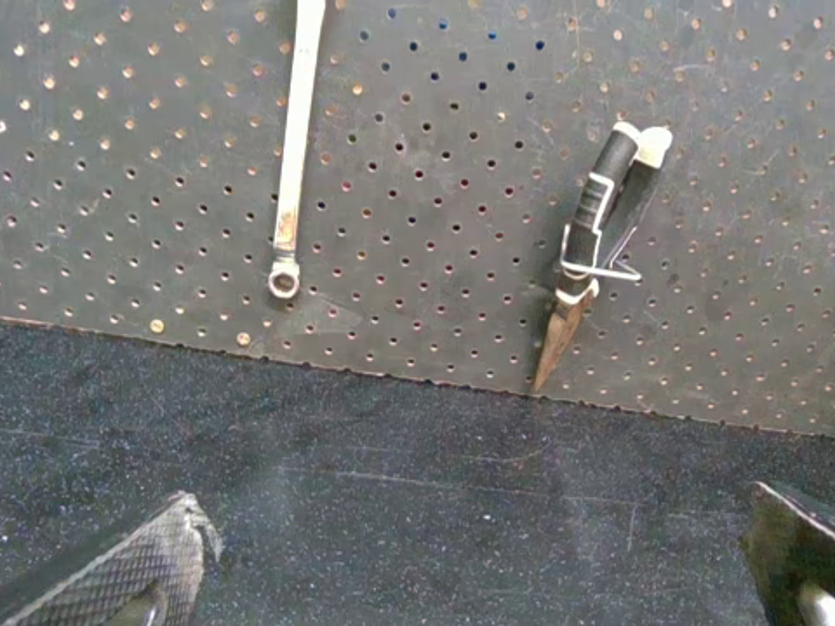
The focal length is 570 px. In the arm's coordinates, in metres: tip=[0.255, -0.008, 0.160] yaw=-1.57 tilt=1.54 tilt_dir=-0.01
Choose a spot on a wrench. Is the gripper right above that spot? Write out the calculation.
Wrench: pixel (294, 146)
Going straight down, the gripper lands: below the image
Gap right in the image ~ -0.106 m
Gap up in the image ~ 0.244 m
Image right, in the arm's axes = (cos(yaw), sin(yaw)) = (cos(-1.57), sin(-1.57)) = (0.001, -1.000)
Image up, in the arm's axes = (-sin(yaw), cos(yaw)) = (1.000, 0.001)
Move = gap right * image right + gap up * image up = -0.106 * (0.001, -1.000) + 0.244 * (1.000, 0.001) = (0.244, 0.106) m
Target = tip + move = (0.255, -0.008) + (0.244, 0.106) = (0.499, 0.098) m
Distance to move = sqrt(0.244**2 + 0.106**2) = 0.266 m
Lined up (within 0.02 m)? 0.266 >= 0.02, so no
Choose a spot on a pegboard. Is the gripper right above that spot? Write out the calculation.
Pegboard: pixel (785, 261)
Going straight down, the gripper lands: below the image
Gap right in the image ~ 0.193 m
Gap up in the image ~ 0.264 m
Image right, in the arm's axes = (cos(yaw), sin(yaw)) = (cos(-1.57), sin(-1.57)) = (0.001, -1.000)
Image up, in the arm's axes = (-sin(yaw), cos(yaw)) = (1.000, 0.001)
Move = gap right * image right + gap up * image up = 0.193 * (0.001, -1.000) + 0.264 * (1.000, 0.001) = (0.264, -0.193) m
Target = tip + move = (0.255, -0.008) + (0.264, -0.193) = (0.519, -0.201) m
Distance to move = sqrt(0.264**2 + (-0.193)**2) = 0.327 m
Lined up (within 0.02 m)? 0.327 >= 0.02, so no
